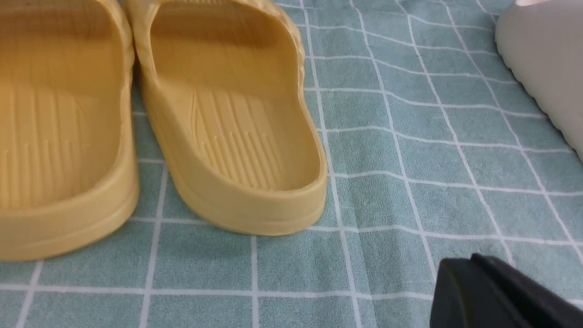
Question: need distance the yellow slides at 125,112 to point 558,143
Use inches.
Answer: Around 11.6 in.

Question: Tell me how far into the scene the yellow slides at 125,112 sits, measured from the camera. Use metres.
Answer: Estimated at 0.246 m.

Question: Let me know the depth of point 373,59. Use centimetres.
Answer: 38.1 cm.

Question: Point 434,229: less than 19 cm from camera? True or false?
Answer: False

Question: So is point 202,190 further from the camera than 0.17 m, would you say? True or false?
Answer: True

